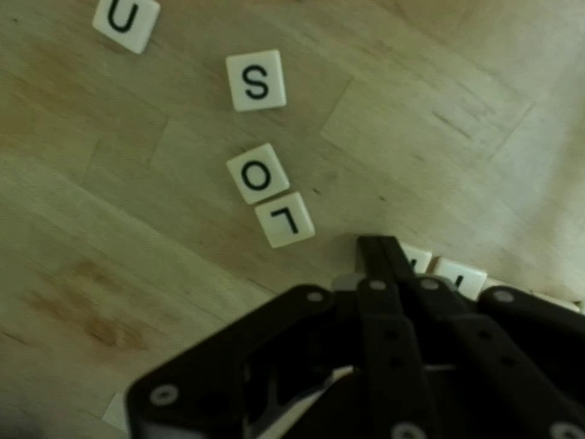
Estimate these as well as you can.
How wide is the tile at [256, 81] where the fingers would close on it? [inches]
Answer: 0.7
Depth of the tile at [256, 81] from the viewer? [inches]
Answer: 6.1
